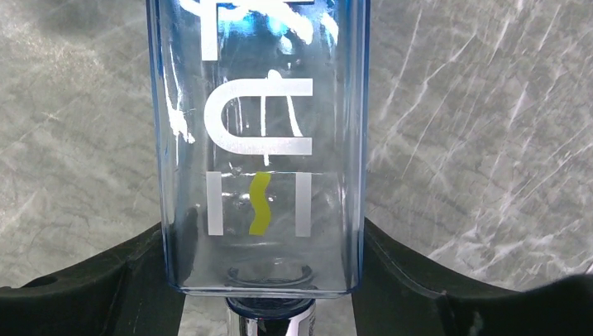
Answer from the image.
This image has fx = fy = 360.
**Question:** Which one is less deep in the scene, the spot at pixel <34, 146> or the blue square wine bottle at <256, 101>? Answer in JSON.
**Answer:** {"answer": "blue square wine bottle at <256, 101>"}

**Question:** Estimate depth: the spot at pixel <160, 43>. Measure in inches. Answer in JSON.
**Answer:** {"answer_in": 3.7}

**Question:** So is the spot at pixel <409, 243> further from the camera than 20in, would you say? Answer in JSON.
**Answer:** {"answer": false}

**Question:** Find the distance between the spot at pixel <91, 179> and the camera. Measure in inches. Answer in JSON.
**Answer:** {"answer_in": 5.8}

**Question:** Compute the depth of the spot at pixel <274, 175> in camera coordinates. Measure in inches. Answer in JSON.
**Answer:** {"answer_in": 3.9}

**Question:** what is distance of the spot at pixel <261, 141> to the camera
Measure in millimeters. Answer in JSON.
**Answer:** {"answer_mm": 97}

